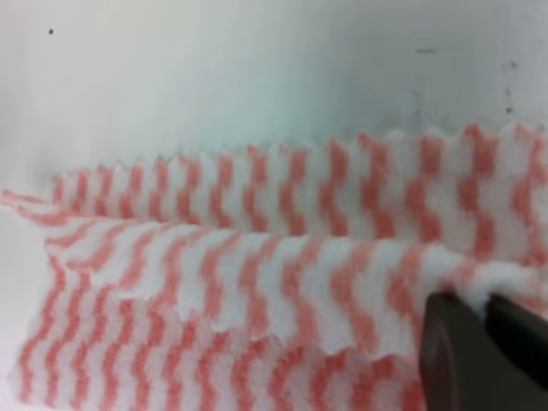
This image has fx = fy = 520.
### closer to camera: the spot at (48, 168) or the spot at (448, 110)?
the spot at (448, 110)

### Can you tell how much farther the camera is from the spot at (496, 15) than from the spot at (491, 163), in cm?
2.4 cm

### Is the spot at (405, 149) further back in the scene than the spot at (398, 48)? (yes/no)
no

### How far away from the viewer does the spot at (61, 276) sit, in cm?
19.4 cm

